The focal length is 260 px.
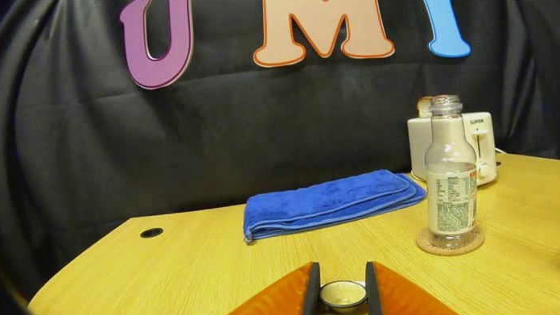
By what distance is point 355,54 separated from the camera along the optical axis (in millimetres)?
558

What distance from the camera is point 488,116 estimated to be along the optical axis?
0.32m

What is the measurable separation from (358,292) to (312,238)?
0.27 metres

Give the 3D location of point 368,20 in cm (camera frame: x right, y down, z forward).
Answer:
(20.2, -39.5, 53.6)

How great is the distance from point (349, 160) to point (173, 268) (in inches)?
18.69

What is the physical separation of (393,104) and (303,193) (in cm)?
33.3

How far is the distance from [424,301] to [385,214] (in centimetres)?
33.8

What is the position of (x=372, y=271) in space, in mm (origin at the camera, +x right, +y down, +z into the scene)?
(52, 79, 134)

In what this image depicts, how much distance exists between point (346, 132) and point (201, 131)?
352 mm

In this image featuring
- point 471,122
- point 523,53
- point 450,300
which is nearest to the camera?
point 450,300

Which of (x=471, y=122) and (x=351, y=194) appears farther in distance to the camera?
(x=351, y=194)

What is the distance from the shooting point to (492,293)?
0.13m

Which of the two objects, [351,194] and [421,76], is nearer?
[351,194]

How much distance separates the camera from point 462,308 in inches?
5.34

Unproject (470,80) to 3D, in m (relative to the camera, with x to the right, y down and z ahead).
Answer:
(0.516, -0.249, 0.543)

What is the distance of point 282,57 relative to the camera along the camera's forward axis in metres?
0.56

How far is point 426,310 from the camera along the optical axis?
0.263 ft

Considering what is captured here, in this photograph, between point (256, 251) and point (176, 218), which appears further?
point (176, 218)

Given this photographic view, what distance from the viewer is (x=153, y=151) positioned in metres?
0.62

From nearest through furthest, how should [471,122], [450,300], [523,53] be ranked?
[450,300] < [471,122] < [523,53]

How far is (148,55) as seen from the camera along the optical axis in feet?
1.80

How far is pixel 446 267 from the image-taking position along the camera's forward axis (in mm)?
201

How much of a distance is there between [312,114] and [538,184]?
528 mm
